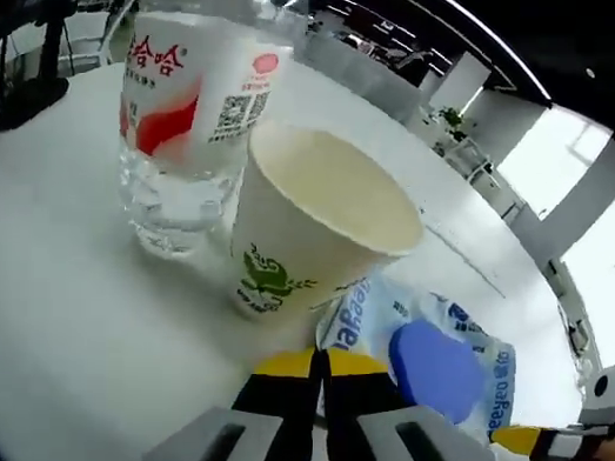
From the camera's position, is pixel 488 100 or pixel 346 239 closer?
pixel 346 239

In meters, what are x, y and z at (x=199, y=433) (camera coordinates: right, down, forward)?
(-0.031, 0.055, 0.047)

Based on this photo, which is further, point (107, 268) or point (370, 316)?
point (370, 316)

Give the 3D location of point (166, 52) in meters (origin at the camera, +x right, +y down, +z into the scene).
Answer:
(-0.038, -0.048, 0.045)

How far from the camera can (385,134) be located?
510 mm

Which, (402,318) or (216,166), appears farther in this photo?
(402,318)

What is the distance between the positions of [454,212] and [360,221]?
399 millimetres

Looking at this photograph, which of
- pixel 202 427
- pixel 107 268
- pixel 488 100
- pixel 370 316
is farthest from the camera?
pixel 488 100

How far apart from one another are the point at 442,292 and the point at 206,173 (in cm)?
23.8

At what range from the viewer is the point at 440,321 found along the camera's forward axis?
169 mm

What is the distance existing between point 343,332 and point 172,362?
8.7 cm

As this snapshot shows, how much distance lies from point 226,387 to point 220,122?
10.5 centimetres

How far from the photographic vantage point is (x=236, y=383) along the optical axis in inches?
3.68

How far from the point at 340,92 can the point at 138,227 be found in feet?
2.187

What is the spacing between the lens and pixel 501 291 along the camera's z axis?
319 millimetres

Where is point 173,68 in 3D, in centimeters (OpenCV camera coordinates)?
(-3.7, -4.4, 4.9)

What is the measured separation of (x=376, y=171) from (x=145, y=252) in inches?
4.88

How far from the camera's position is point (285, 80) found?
1.493 ft

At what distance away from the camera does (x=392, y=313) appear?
6.11 inches

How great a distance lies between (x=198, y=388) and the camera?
84mm

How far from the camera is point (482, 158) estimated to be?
2429 millimetres

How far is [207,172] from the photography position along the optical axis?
0.263 feet

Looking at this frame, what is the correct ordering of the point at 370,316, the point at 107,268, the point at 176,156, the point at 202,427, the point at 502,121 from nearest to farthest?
1. the point at 202,427
2. the point at 176,156
3. the point at 107,268
4. the point at 370,316
5. the point at 502,121
